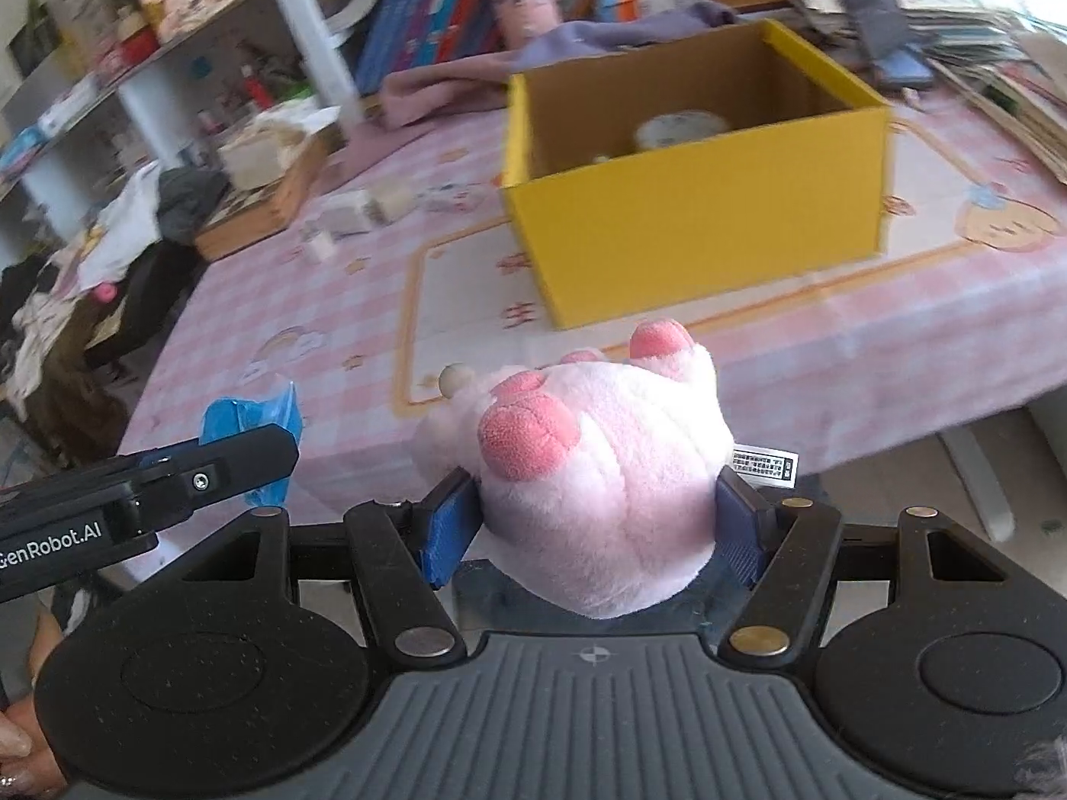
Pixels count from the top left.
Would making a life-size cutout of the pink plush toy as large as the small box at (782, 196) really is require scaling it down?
no
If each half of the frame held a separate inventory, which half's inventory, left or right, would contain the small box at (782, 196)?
right
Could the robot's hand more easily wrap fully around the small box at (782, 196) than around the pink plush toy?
no
